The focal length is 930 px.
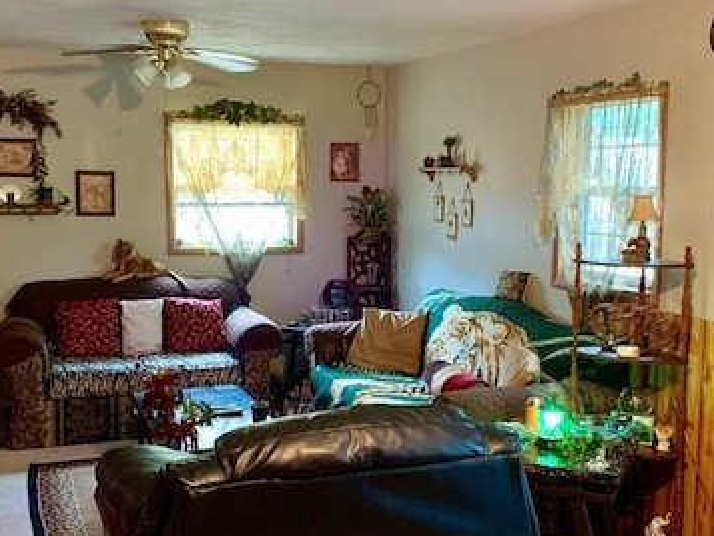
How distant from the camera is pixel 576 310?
160 inches

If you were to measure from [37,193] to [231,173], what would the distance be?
1352mm

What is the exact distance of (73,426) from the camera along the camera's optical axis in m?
5.61

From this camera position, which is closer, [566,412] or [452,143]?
[566,412]

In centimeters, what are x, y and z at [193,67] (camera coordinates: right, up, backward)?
(-115, 141, -665)

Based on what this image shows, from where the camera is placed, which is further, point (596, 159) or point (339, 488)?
point (596, 159)

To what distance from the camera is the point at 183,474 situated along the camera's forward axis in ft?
7.04

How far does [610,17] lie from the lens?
450 cm

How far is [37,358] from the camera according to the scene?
546 centimetres

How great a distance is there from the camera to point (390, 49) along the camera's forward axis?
235 inches

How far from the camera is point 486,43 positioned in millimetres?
5672

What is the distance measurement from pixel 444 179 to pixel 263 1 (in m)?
2.34

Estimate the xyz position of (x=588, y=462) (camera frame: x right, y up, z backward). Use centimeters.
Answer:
(87, -73, -349)

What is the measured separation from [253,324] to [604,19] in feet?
9.29

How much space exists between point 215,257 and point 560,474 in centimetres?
396

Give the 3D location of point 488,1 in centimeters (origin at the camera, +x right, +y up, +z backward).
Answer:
(60, 121, -430)

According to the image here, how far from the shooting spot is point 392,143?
282 inches

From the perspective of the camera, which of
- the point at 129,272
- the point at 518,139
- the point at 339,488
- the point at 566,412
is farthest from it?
the point at 129,272

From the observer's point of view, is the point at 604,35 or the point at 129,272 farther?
the point at 129,272

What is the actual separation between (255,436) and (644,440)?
6.81 ft

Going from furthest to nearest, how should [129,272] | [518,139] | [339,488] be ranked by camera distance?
[129,272] → [518,139] → [339,488]

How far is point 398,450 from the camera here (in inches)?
90.3

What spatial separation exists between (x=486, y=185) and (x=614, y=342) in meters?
1.81
